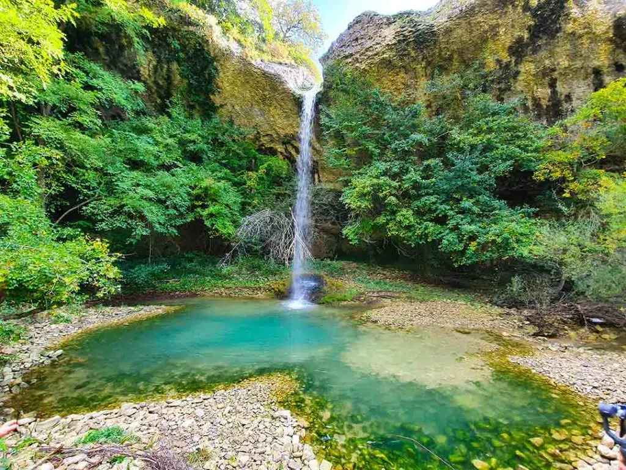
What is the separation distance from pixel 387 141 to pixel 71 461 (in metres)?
10.1

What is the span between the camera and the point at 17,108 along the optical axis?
670 centimetres

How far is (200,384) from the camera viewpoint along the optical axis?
3822mm

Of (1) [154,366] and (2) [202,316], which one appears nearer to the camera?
(1) [154,366]

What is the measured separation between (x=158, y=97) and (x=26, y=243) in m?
9.31

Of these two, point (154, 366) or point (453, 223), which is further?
point (453, 223)

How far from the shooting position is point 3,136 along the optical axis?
14.9ft

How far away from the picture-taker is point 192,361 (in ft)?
14.8

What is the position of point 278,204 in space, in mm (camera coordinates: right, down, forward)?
(-1453, -1273, 11234)

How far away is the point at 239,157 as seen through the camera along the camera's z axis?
1189 centimetres

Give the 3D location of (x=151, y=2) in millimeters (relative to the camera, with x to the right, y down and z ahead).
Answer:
(-5818, -8402, 9648)

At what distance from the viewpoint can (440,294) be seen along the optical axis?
8500mm

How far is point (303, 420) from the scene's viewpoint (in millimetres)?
3051

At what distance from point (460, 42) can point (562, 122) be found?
14.5ft

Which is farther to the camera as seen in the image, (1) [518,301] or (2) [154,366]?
(1) [518,301]

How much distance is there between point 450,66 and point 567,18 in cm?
316

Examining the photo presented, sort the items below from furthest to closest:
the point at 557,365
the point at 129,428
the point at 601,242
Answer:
1. the point at 601,242
2. the point at 557,365
3. the point at 129,428

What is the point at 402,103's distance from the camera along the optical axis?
10234 mm

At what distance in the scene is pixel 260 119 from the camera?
12.1 meters

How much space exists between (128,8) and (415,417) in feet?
43.7

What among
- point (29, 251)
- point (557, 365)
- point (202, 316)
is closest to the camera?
point (29, 251)

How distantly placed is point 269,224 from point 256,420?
8093 mm

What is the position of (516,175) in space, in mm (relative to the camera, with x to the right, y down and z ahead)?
(6682, -1939, 8781)
